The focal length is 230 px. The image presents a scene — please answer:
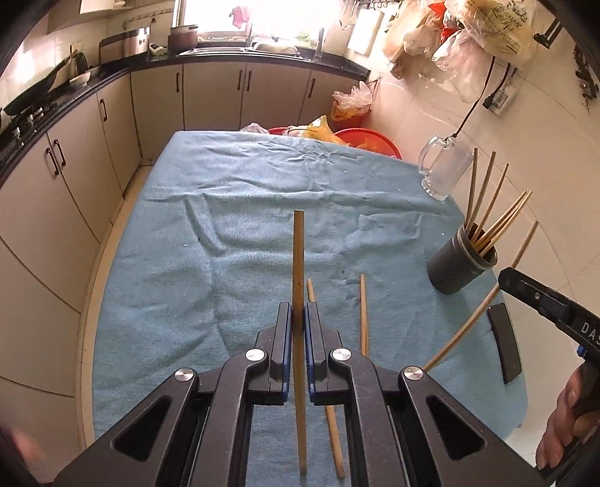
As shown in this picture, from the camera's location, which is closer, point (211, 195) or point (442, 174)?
point (211, 195)

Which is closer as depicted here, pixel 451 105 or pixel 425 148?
pixel 425 148

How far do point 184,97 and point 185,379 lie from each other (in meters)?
1.470

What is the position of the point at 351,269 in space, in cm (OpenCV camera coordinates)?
(7.1, 2.6, 30.2)

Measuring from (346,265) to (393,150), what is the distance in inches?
29.17

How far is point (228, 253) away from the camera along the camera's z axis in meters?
0.274

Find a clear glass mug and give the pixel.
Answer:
(444, 172)

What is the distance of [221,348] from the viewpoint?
0.208m

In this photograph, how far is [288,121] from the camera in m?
1.281

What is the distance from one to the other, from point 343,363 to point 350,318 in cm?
19.6

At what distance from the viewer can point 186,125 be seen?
1.171m

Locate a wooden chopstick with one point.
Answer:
(299, 259)

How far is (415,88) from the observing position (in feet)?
2.304

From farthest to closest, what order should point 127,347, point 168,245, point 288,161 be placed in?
1. point 288,161
2. point 168,245
3. point 127,347

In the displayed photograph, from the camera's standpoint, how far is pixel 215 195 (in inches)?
12.56

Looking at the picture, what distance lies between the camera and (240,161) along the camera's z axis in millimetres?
387

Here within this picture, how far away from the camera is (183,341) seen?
0.658 ft

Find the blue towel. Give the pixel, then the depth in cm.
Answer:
(225, 232), 28.9 cm

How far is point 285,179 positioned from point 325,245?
0.475 feet

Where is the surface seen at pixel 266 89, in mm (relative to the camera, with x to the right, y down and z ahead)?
(-182, -922, 1080)
